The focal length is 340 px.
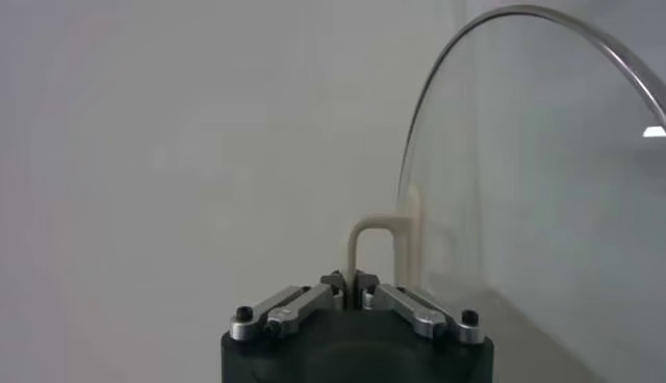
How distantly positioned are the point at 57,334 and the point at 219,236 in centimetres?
34.9

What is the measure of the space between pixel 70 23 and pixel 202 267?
44.4cm

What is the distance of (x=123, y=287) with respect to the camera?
0.60 meters

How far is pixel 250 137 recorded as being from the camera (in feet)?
1.84

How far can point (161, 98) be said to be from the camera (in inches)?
21.90

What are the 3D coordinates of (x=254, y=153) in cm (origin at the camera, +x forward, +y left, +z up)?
(56.3, 13.2, 6.5)

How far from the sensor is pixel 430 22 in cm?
52.5

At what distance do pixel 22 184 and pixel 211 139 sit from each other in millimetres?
336

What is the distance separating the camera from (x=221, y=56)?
543mm

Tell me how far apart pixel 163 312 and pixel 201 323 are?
2.74 inches

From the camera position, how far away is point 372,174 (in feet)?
1.83

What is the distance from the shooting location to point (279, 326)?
151 mm

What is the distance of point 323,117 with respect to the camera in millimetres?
551

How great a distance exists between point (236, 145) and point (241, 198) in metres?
0.09

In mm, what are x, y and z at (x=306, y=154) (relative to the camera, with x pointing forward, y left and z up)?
(560, 46, 63)

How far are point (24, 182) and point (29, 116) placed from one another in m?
0.11

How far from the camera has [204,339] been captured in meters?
0.61

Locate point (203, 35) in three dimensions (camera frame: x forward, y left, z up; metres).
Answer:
(0.540, 0.208, 0.249)
